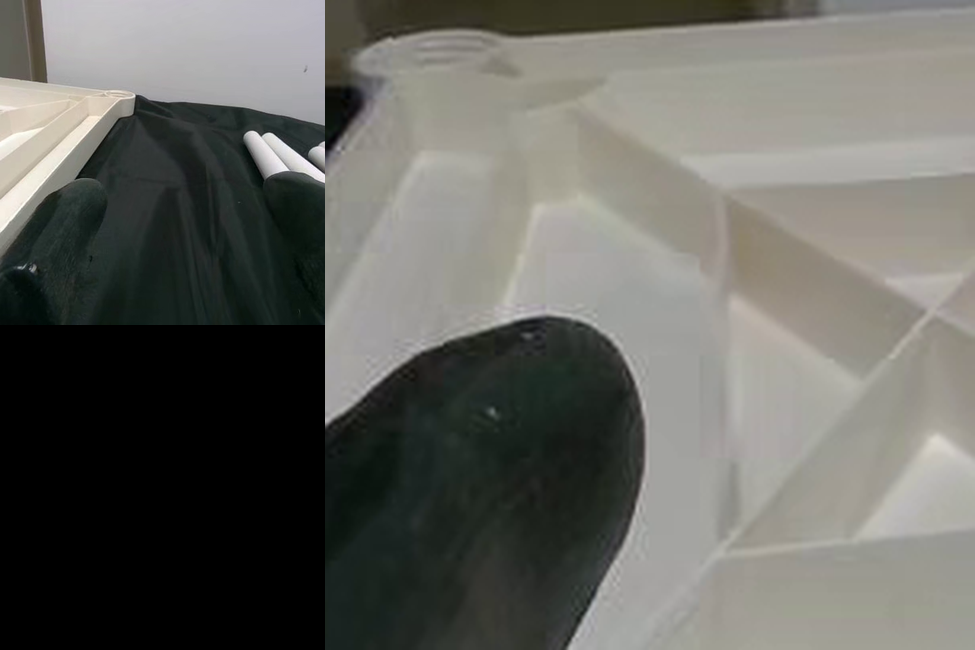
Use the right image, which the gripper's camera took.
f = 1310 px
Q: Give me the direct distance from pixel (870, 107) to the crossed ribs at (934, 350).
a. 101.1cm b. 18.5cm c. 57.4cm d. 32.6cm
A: b
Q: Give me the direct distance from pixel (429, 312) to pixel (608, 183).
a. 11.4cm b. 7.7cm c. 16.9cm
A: b
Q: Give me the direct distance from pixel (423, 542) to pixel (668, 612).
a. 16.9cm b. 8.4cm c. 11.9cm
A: a
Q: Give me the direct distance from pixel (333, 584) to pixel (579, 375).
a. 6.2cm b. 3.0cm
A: b
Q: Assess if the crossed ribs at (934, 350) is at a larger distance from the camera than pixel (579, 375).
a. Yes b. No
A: a
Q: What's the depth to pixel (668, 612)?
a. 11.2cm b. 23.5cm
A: b
